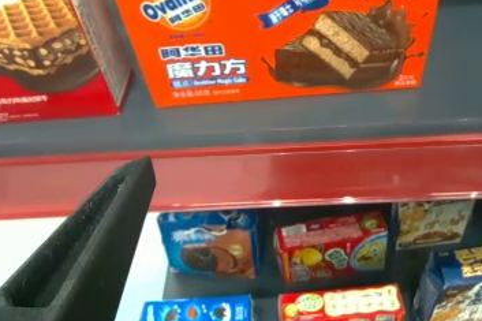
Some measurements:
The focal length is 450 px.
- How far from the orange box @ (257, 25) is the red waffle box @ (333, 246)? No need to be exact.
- 380 millimetres
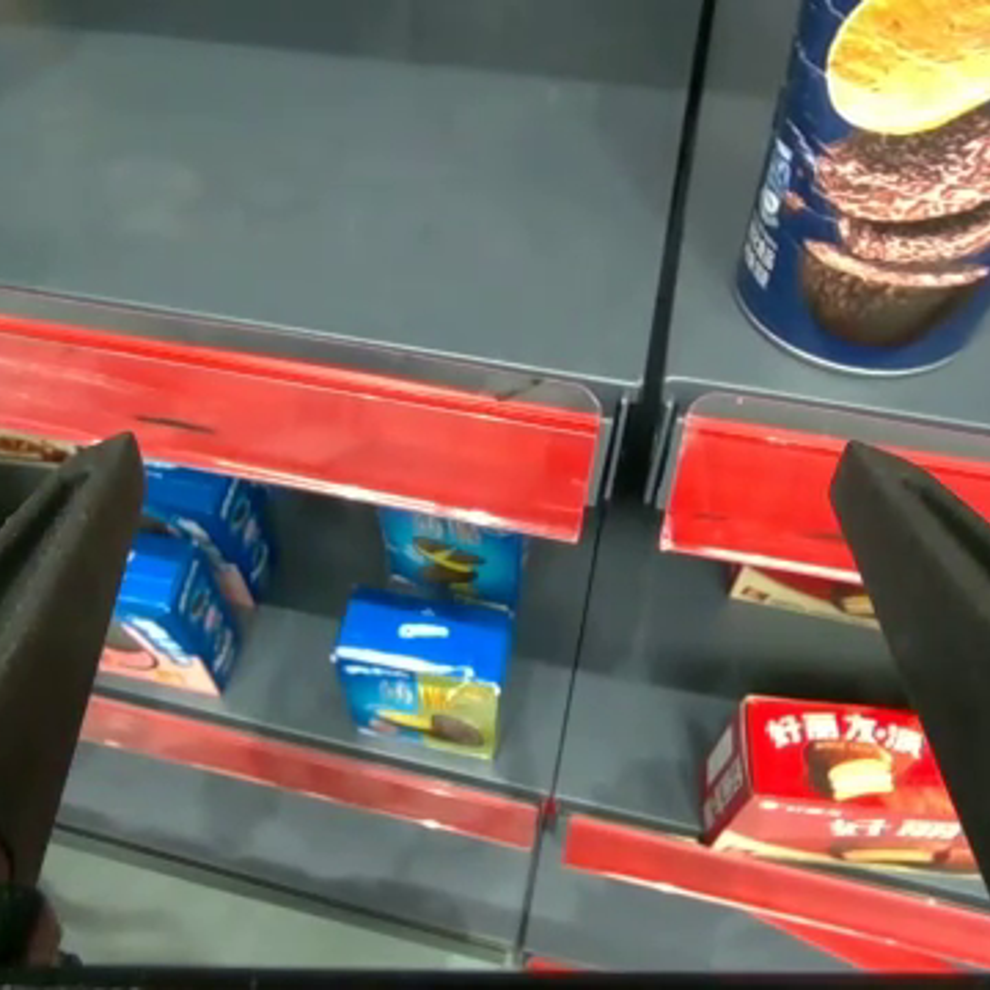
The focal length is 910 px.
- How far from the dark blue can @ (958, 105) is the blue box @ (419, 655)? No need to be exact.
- 381 millimetres
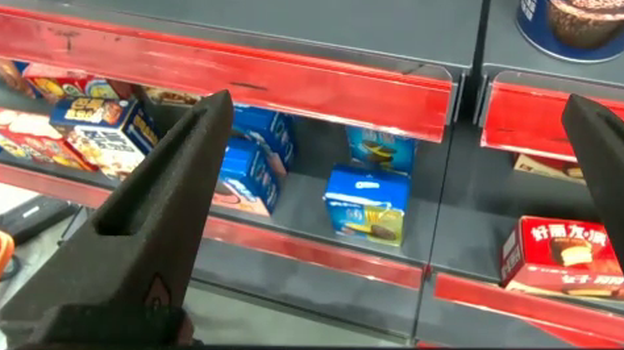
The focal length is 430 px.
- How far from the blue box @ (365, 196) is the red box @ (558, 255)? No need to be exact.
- 226 millimetres
